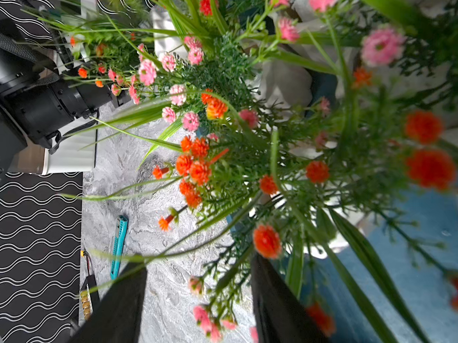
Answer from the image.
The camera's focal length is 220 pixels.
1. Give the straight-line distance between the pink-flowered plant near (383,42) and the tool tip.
10.2 cm
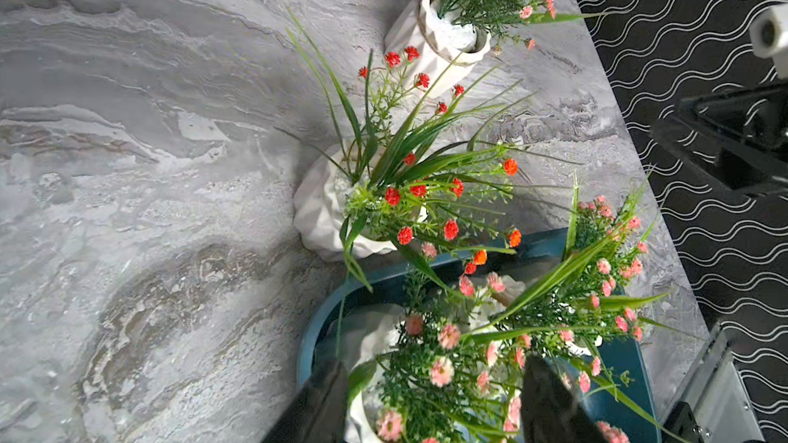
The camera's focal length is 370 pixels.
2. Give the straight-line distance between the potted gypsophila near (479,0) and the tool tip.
31.6 cm
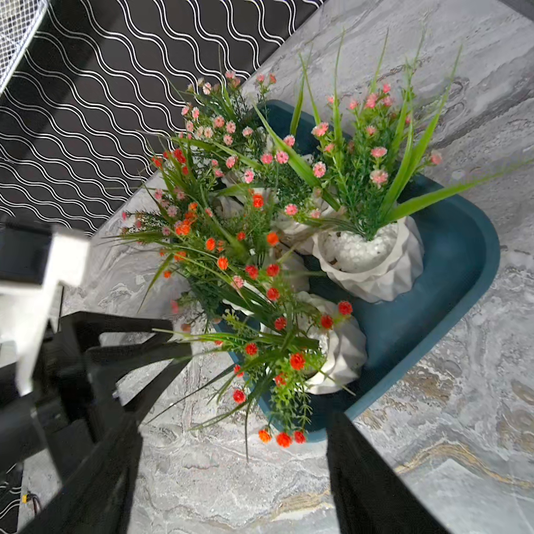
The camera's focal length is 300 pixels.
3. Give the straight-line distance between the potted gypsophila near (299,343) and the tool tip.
14.4 cm
